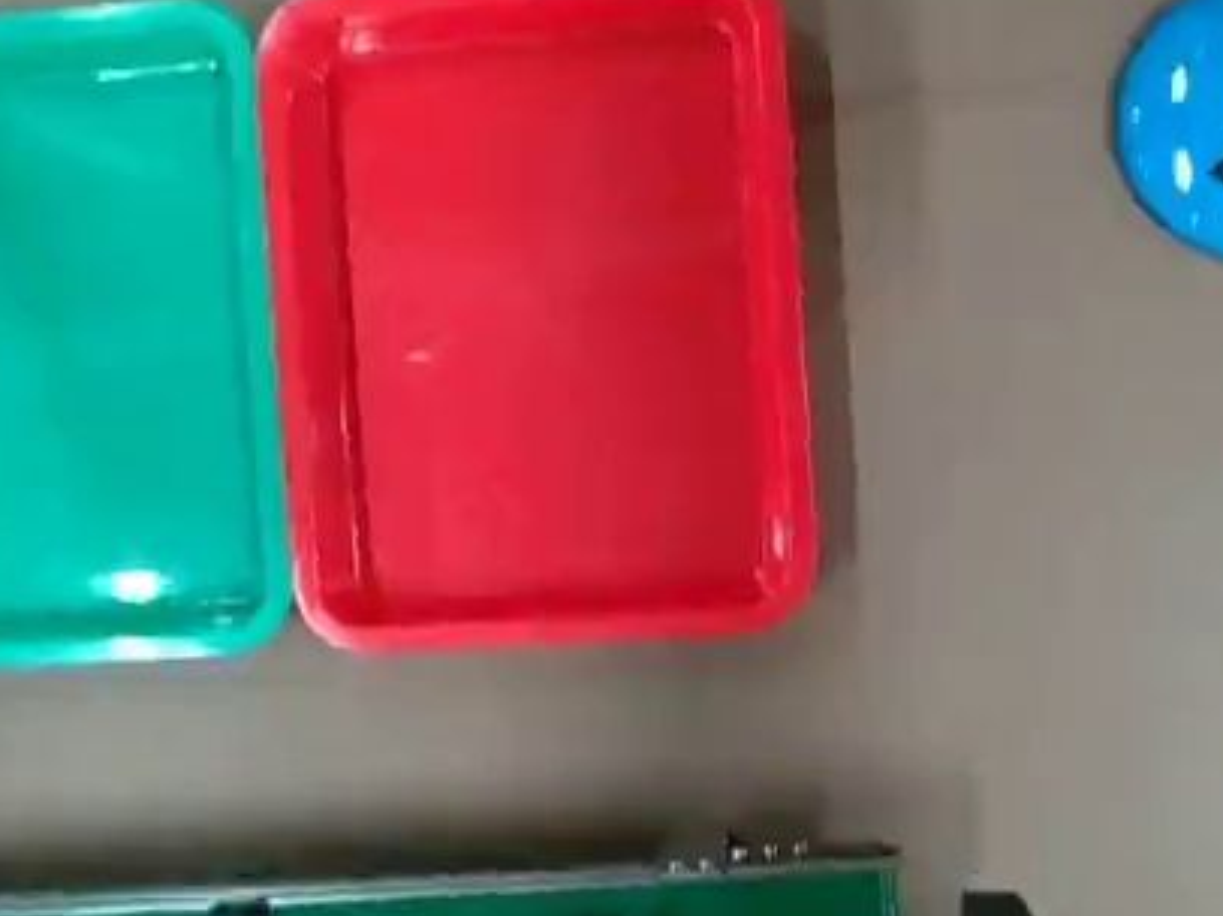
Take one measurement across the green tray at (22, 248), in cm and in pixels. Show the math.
Physical size: about 32.9 cm
Opposite edges: (2, 18), (49, 661)
Apparent size = sqrt((49 - 2)^2 + (661 - 18)^2) = 645 px
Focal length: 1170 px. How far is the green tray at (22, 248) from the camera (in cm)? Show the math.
Depth = focal length * physical size / apparent size = 1170 * 32.9 / 645 = 59.7 cm
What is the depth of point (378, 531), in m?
0.614
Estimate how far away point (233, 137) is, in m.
0.589
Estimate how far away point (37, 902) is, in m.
0.571
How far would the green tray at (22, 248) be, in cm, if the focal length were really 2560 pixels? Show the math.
Depth = focal length * physical size / apparent size = 2560 * 32.9 / 645 = 130.6 cm
